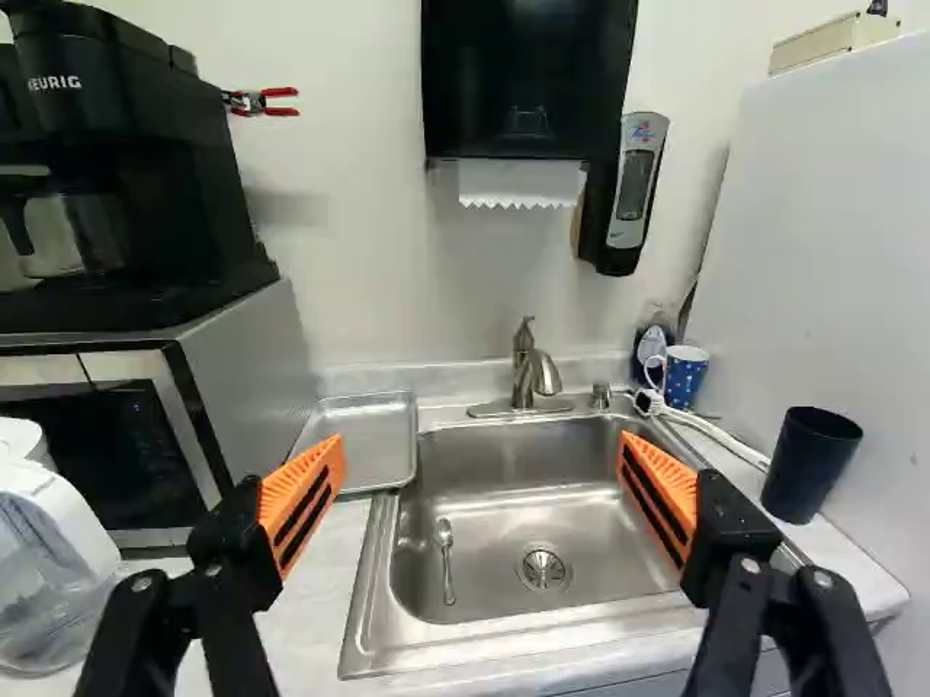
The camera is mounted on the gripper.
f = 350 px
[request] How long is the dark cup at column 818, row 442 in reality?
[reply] 18.1cm
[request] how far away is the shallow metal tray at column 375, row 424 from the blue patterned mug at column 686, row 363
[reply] 69.9cm
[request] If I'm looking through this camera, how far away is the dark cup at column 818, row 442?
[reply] 46.9cm
